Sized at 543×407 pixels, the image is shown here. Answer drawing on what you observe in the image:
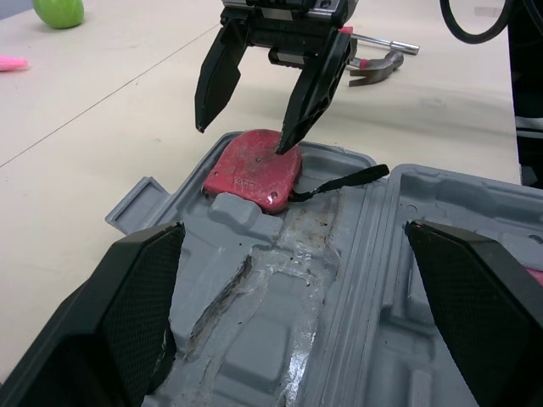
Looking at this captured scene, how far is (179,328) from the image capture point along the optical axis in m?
0.16

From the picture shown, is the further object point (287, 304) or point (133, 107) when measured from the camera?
point (133, 107)

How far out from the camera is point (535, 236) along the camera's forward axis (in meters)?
0.19

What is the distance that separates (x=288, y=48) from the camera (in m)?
0.21

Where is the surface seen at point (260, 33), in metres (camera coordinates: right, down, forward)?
(-0.007, -0.111, 0.213)

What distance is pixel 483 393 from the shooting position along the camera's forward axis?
68 millimetres

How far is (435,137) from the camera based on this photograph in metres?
0.28

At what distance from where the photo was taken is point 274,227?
0.665ft

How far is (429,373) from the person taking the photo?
0.14 meters

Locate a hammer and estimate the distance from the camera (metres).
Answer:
(377, 64), 0.359 metres

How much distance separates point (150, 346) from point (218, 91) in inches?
7.01

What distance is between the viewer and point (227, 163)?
0.23 meters

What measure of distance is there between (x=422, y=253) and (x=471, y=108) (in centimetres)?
28.0

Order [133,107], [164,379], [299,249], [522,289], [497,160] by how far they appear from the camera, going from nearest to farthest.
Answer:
[522,289]
[164,379]
[299,249]
[497,160]
[133,107]

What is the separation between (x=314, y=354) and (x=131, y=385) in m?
0.10

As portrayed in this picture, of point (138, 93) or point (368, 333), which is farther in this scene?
point (138, 93)

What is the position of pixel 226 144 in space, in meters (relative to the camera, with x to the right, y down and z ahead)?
(-0.034, -0.048, 0.261)

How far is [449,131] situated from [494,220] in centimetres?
11.3
